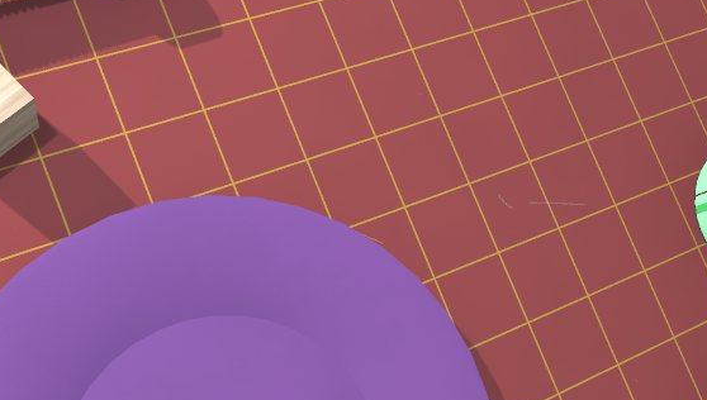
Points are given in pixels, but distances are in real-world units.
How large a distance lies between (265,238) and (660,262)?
20.2cm

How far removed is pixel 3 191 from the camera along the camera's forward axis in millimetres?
348

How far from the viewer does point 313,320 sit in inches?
14.29

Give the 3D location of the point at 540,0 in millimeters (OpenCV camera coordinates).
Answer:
(96, -103, 445)

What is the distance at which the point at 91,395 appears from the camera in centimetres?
33.4

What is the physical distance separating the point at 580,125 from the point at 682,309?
104 millimetres

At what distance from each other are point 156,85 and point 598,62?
0.23m

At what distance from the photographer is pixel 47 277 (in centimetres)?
33.1

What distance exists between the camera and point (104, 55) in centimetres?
37.3

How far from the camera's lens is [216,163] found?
37.5cm

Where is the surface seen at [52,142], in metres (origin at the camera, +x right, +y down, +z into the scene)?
(-0.125, -0.024, 0.358)

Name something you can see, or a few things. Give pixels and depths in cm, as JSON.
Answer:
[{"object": "plate", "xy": [209, 380], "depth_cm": 34.7}]

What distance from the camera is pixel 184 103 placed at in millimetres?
378

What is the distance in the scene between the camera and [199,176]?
372 mm
